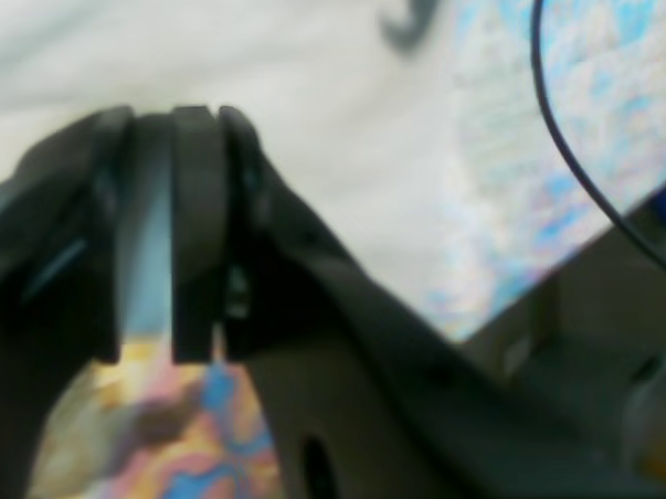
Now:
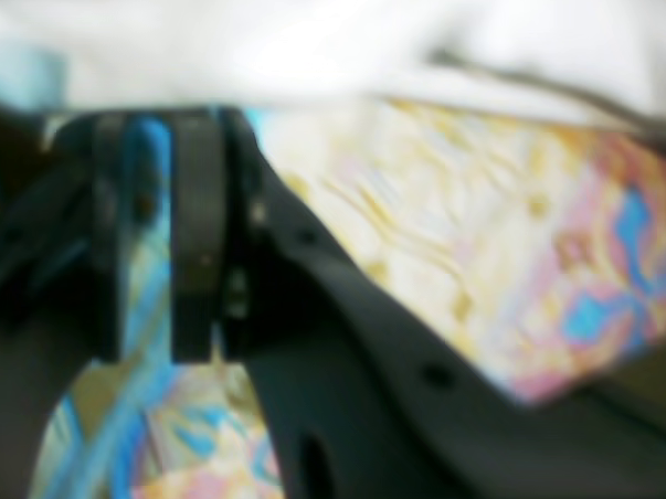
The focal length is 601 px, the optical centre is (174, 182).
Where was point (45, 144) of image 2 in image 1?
moved
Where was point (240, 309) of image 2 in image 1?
on the gripper
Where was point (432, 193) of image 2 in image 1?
out of view
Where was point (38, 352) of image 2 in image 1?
on the gripper
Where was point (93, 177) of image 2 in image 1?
on the gripper
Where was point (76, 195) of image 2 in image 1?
on the gripper
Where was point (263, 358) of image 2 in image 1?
on the gripper
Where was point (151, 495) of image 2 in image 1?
out of view
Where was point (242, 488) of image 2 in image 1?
out of view
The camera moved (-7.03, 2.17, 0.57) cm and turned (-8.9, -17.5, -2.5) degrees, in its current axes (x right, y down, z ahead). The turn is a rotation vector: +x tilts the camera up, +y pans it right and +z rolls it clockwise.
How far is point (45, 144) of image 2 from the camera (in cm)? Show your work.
In image 1: it moved, so can't triangulate
Depth by eye ≈ 10.8 cm
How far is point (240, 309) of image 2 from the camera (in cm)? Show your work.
In image 1: it moves with the camera, so can't triangulate
Depth by eye ≈ 9.6 cm
